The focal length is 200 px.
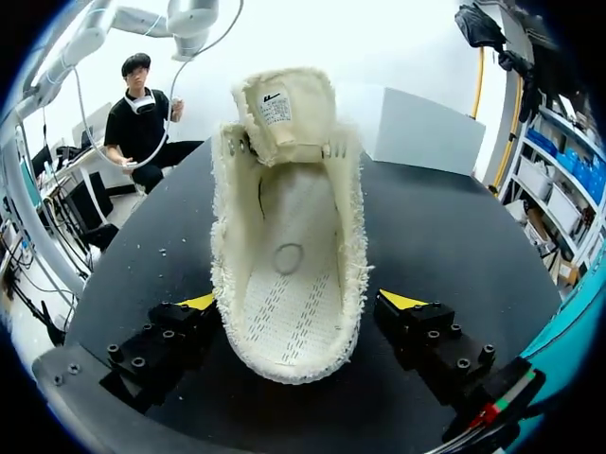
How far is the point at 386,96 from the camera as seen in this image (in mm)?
263

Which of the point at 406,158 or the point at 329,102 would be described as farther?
the point at 406,158

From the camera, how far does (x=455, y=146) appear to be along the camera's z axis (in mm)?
311

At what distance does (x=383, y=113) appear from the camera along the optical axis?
0.285 metres

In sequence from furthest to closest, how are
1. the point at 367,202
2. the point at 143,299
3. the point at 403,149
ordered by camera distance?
the point at 403,149
the point at 367,202
the point at 143,299

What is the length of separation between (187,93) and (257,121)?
5.702 ft

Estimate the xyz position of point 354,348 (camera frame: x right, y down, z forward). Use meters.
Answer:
(0.032, 0.079, 0.107)

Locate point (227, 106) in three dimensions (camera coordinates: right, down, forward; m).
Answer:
(-0.616, -0.956, 1.326)

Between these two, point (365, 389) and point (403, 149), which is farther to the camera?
point (403, 149)

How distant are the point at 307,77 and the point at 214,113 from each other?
5.411ft

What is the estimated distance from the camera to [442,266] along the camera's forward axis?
0.158m

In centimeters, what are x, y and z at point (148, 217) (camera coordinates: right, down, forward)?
(-19.7, -1.0, 19.6)

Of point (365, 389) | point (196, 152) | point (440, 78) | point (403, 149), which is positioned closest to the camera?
point (365, 389)

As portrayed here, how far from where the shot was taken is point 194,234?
0.585 feet

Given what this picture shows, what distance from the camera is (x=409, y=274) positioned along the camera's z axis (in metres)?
0.153

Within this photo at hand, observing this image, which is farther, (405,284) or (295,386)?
(405,284)

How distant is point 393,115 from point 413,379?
1.186 ft

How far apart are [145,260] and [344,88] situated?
60.5 cm

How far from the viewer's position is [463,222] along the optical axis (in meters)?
0.214

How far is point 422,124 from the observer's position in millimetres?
288

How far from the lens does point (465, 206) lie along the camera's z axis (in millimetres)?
247

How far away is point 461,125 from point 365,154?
0.766ft

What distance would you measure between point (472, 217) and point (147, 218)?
456mm
